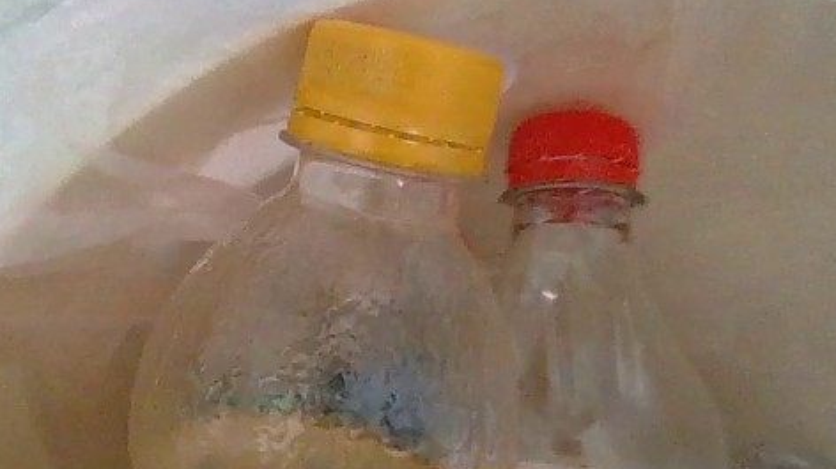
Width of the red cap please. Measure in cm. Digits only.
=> 1.6
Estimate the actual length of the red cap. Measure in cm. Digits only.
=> 2.8
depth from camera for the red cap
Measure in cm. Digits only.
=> 15.2
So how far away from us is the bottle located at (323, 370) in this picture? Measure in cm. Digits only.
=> 9.3
